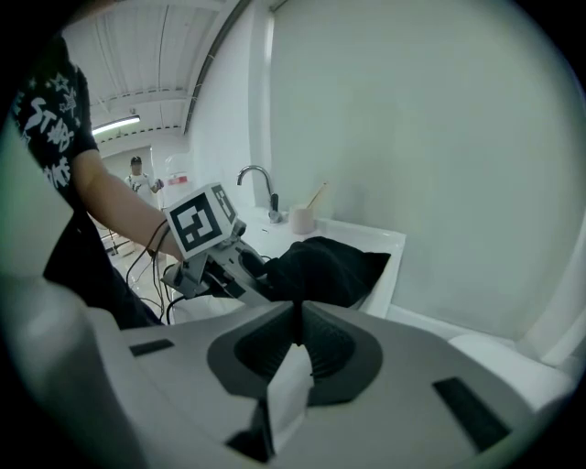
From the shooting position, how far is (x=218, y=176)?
114.8cm

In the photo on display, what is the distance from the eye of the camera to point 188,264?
0.472 ft

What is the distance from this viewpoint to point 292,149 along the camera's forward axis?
68.7cm

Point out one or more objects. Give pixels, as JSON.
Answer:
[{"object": "bag", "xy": [325, 267]}]

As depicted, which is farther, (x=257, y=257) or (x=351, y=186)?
(x=351, y=186)

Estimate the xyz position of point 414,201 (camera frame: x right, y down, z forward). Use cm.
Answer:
(39.4, -10.5, 36.9)

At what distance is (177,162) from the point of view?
0.97 meters

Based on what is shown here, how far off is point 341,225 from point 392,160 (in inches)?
11.47

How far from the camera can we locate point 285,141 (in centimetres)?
70.2

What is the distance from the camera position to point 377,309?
19.3 cm

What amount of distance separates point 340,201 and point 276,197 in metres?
0.28

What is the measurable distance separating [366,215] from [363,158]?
224mm

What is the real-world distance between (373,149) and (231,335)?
591 millimetres

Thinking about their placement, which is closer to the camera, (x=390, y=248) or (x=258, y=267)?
(x=258, y=267)

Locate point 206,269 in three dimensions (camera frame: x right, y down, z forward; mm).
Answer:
(-118, 49, 161)

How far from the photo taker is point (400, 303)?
1.627 ft

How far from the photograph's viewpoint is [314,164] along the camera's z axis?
0.62m

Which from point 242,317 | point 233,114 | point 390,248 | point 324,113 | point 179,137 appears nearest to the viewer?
point 242,317
